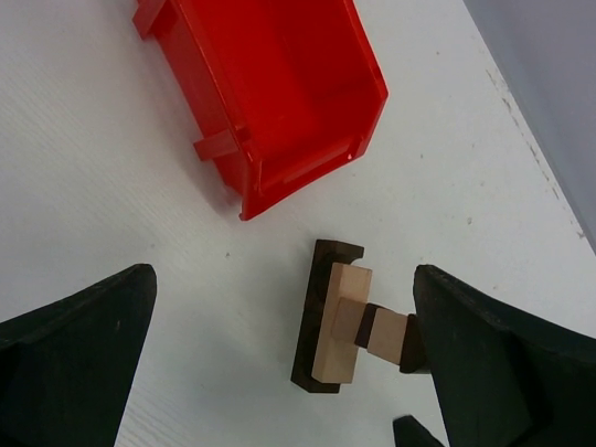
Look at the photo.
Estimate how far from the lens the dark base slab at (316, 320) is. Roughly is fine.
35 cm

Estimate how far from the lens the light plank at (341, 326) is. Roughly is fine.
32 cm

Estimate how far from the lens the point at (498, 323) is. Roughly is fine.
9 cm

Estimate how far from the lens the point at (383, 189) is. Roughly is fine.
41 cm

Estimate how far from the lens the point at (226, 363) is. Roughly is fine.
33 cm

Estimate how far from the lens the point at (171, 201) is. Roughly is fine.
30 cm

